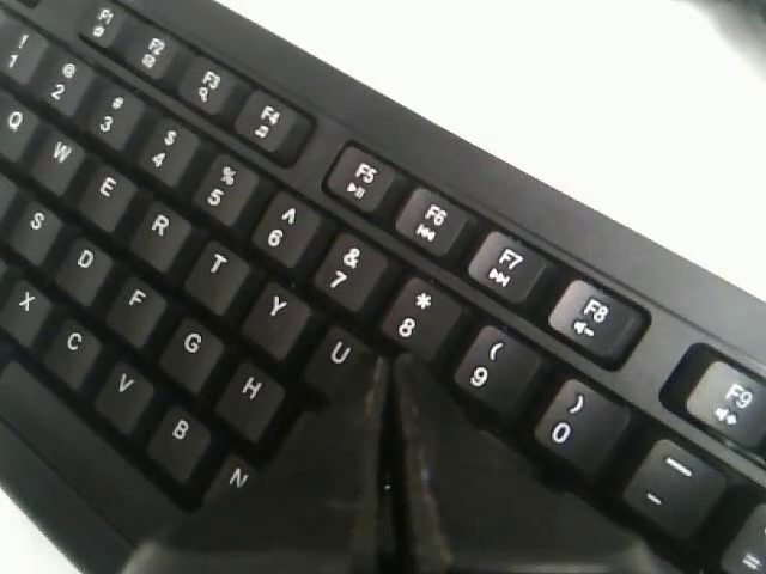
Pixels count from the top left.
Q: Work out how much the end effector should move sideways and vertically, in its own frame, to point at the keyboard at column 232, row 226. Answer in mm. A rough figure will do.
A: left by 38 mm; up by 31 mm
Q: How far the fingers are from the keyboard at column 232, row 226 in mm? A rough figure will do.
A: 62 mm
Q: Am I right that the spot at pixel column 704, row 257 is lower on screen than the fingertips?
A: no
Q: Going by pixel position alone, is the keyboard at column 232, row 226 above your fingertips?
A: yes
